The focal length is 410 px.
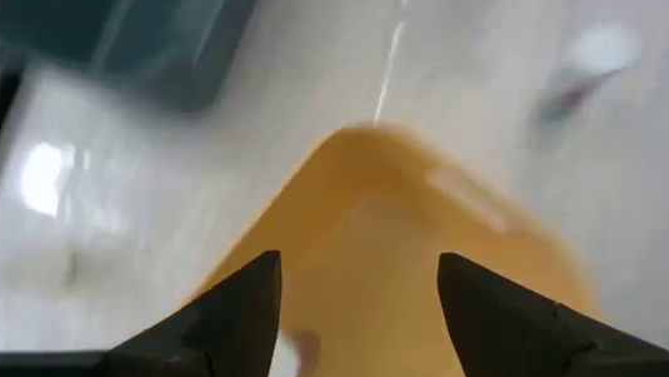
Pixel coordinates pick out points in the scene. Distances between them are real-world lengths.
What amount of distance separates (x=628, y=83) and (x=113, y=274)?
1.243ft

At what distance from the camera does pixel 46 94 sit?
344mm

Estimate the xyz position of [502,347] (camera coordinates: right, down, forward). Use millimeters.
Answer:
(31, 30, 76)

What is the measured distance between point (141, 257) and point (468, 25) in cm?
29.0

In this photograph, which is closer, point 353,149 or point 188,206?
point 353,149

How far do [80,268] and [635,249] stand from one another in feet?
1.241

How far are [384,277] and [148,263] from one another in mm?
172

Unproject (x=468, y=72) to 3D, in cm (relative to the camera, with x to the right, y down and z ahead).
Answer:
(9.2, -8.0, 28.3)

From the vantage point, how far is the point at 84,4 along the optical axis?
1.042 ft

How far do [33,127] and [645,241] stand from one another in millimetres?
461

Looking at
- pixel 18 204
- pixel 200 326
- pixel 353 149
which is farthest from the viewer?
pixel 18 204

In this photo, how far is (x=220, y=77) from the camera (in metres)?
0.302

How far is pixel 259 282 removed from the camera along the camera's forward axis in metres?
0.084

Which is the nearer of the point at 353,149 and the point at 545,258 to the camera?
the point at 545,258

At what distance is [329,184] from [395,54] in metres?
0.126

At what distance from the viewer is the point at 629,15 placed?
0.896 feet

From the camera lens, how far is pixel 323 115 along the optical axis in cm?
29.4

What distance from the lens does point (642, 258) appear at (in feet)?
0.784

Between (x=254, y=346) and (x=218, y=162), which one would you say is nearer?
(x=254, y=346)

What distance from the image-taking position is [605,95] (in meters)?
0.263

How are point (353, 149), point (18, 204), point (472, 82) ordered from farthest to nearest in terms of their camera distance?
point (18, 204)
point (472, 82)
point (353, 149)

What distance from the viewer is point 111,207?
308 millimetres

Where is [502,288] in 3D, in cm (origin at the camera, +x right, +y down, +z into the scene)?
(3.4, 2.0, 8.2)
